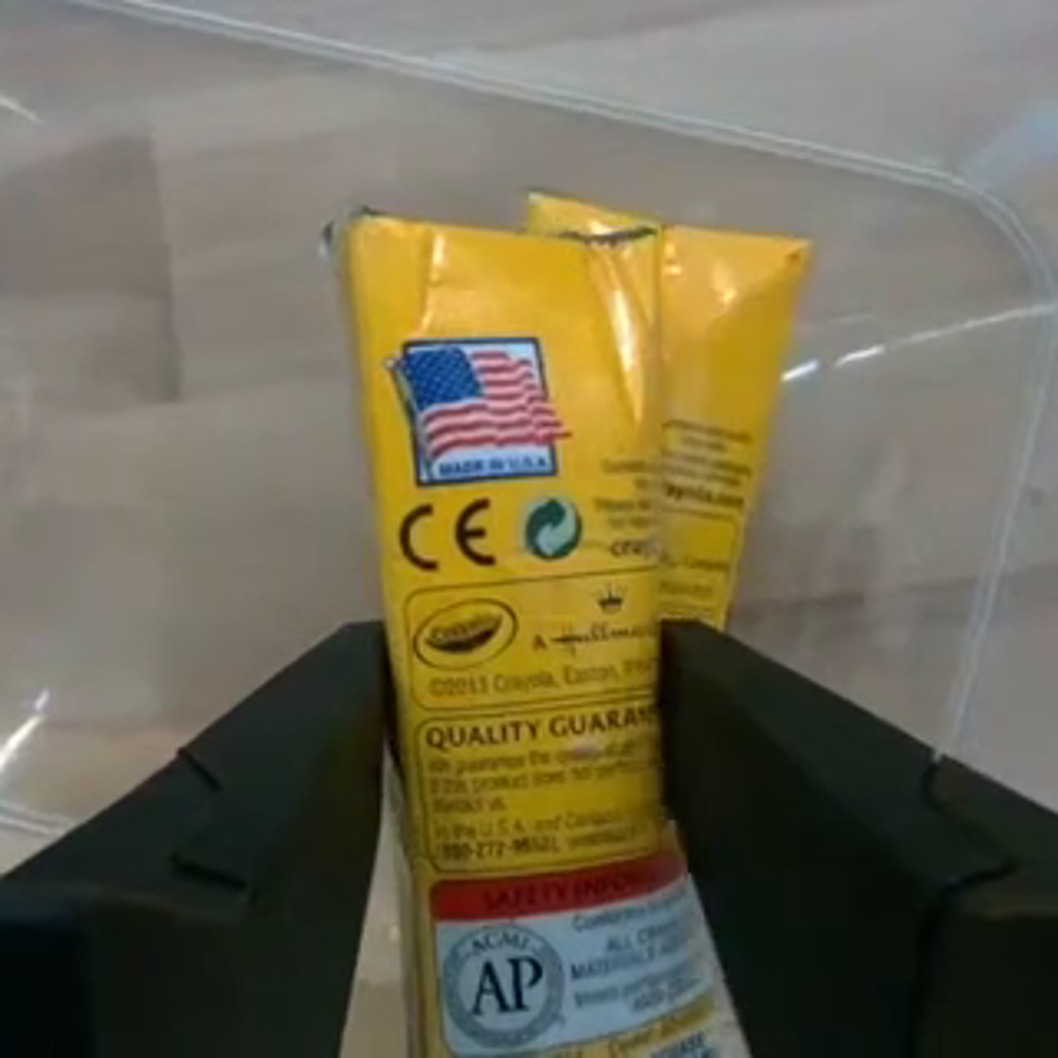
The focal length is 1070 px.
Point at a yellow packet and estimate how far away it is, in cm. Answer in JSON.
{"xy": [560, 960], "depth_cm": 9.7}
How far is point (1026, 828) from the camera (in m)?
0.065
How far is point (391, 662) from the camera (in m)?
0.102
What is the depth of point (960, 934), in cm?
5.8
